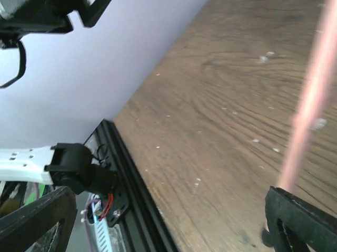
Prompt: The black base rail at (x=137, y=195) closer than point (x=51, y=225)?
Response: no

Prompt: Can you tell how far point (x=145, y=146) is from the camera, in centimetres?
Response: approximately 48.6 centimetres

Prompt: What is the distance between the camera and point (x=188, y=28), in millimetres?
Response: approximately 636 millimetres

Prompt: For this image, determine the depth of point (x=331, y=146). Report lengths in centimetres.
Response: approximately 23.7 centimetres

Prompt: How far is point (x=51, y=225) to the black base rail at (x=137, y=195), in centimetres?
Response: approximately 35.9 centimetres

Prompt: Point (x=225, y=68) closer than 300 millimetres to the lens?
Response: no

